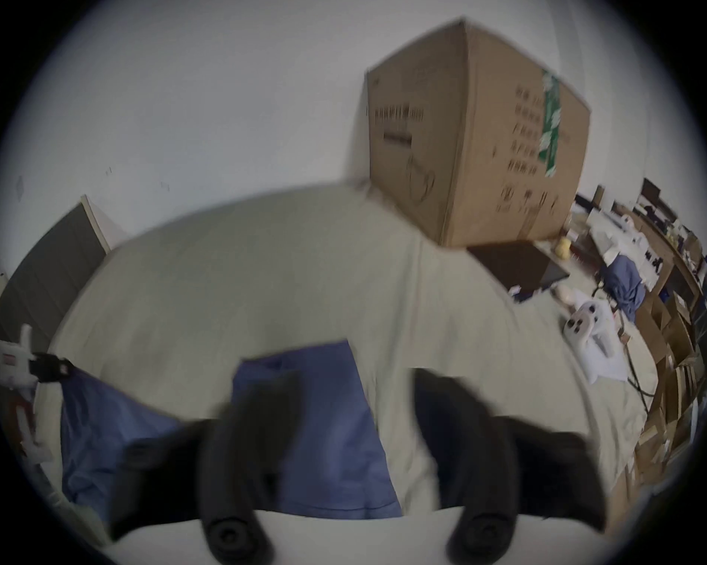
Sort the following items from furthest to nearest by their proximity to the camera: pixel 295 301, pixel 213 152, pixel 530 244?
pixel 213 152 > pixel 530 244 > pixel 295 301

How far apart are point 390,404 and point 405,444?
48mm

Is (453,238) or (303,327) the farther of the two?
(453,238)

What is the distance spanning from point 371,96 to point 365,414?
0.930 metres

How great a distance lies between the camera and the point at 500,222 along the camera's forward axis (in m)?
0.404

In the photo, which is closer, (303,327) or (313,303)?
(303,327)

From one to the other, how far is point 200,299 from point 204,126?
0.740 m

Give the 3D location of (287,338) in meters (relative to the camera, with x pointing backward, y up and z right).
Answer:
(-0.275, -0.076, -0.090)

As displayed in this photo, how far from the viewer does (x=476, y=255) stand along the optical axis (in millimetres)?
411

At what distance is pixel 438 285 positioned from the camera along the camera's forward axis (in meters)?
0.343

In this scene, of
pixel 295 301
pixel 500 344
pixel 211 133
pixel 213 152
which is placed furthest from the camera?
pixel 213 152

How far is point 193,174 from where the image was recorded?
2.149ft

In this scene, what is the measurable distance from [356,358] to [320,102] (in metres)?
0.878

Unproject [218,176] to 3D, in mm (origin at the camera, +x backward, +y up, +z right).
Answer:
(-701, 445, -566)

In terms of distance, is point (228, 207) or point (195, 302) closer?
point (195, 302)

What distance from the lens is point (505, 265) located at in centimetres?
38.2

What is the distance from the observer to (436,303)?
12.31 inches

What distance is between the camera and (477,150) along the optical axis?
286 mm

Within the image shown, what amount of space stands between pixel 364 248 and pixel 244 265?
0.256 m

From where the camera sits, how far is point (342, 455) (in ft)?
0.537

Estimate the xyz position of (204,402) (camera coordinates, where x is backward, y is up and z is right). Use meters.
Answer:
(-0.197, -0.152, -0.189)

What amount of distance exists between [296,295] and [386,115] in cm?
61.6

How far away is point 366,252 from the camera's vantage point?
1.386 ft
